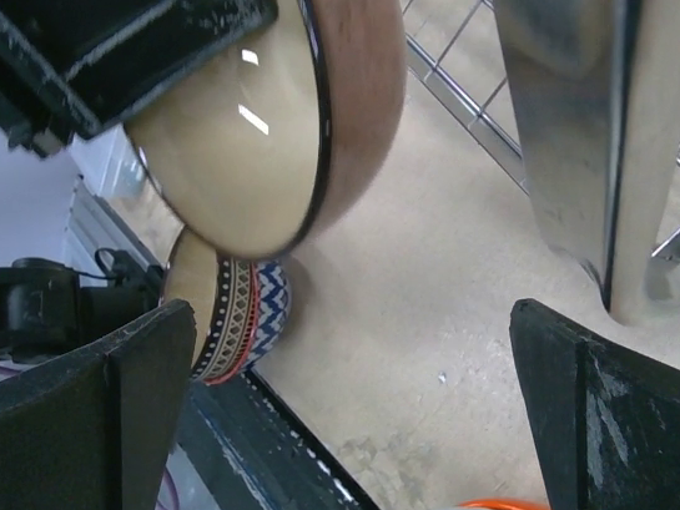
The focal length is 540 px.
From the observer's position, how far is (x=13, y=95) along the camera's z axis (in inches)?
7.20

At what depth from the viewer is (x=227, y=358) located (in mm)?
343

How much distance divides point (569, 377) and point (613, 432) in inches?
0.75

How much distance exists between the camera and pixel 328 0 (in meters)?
0.125

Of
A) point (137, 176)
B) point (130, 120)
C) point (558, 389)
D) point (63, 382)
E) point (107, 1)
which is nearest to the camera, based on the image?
point (63, 382)

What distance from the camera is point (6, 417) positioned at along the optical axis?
0.073 m

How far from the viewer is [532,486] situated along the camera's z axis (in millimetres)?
259

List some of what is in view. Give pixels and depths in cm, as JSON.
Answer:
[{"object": "bowl", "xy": [320, 96], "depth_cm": 13.1}]

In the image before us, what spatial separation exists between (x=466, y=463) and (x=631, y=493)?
217mm

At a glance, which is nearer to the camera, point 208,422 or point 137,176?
point 208,422

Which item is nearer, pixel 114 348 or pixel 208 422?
pixel 114 348

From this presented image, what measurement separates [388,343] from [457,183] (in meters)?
0.105

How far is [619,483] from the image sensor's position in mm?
87

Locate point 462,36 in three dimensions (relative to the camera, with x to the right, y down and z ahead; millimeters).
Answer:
(69, -124, 303)

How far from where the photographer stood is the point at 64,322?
0.468 metres

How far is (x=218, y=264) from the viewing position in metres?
0.332

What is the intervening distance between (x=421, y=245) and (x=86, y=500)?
247mm

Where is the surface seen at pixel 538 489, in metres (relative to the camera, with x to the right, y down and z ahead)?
(0.095, 0.113, 0.256)
